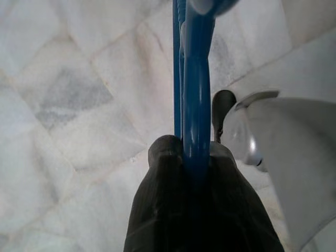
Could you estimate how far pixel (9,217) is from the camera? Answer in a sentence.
Pixel (9,217) appears at a camera distance of 754 millimeters.
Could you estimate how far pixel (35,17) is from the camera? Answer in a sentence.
Pixel (35,17) appears at a camera distance of 631 millimeters.
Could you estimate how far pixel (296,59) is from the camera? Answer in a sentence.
Pixel (296,59) appears at a camera distance of 570 millimeters.
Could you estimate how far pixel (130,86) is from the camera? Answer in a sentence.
Pixel (130,86) appears at a camera distance of 634 millimeters.
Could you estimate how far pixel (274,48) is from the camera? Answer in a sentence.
Pixel (274,48) appears at a camera distance of 571 millimeters.
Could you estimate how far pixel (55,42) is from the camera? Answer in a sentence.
Pixel (55,42) appears at a camera distance of 638 millimeters.
